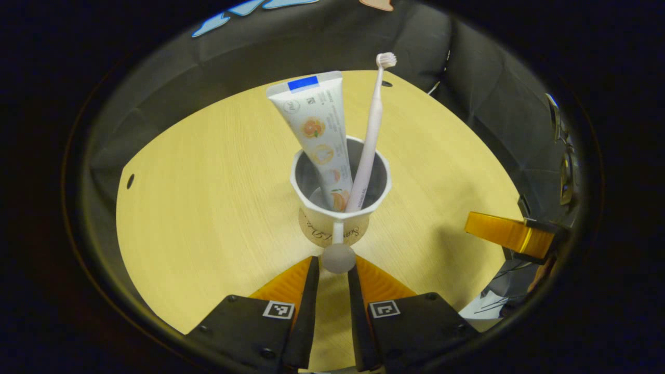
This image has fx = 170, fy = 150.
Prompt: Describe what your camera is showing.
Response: A cup holding a tube and a toothbrush stands on a light wood table, with the gripper's two fingers in front of it and dark material around the table.

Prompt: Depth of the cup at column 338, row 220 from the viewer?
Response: 11.4 cm.

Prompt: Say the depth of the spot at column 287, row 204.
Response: 22.1 cm.

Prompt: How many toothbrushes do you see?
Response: Just one toothbrush.

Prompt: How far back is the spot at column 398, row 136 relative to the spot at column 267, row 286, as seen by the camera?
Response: 22.2 cm.

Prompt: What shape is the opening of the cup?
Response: The opening of the cup is round.

